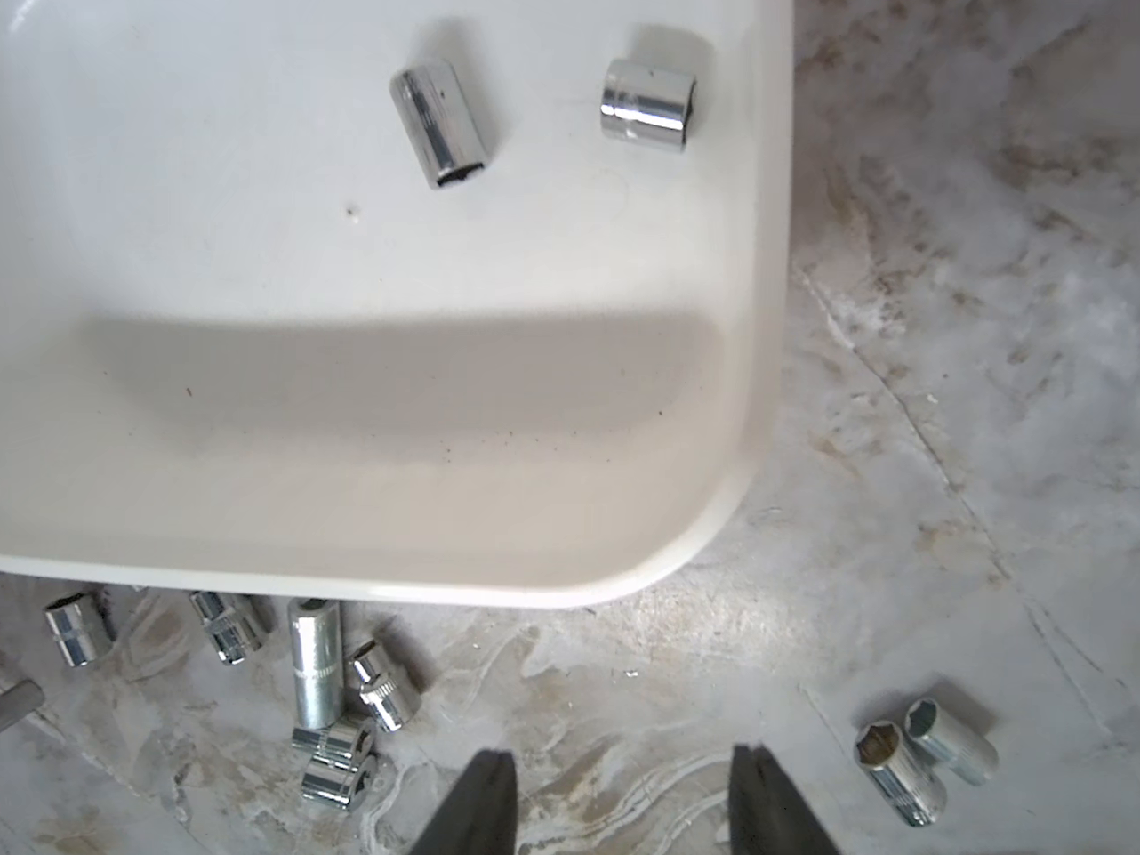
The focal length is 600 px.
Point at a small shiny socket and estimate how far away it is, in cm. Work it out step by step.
Position in the image: (646, 95)
Endpoints: (602, 95), (691, 113)
Apparent size = √((691 − 602)² + (113 − 95)²) = 91 px
Real size ≈ 2.3 cm
Depth = focal length × real size / apparent size = 600 × 2.3 / 91 = 15.2 cm
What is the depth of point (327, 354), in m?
0.196
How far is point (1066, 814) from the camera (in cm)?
19.7
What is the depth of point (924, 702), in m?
0.192
